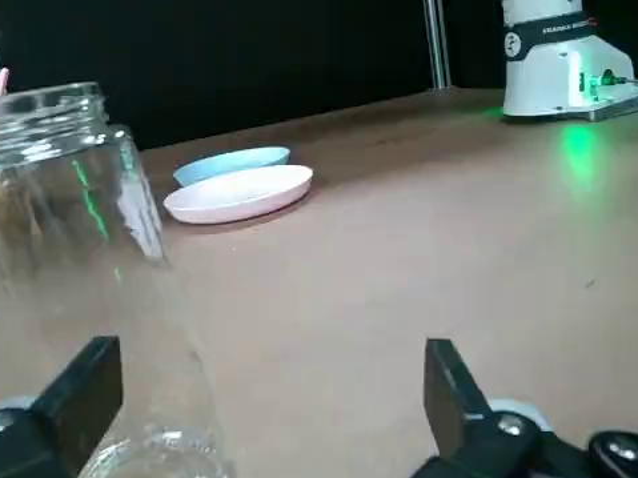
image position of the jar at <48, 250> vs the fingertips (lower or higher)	higher
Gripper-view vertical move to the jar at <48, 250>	up
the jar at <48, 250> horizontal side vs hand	left
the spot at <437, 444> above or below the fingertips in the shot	below
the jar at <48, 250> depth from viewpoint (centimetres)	15.3
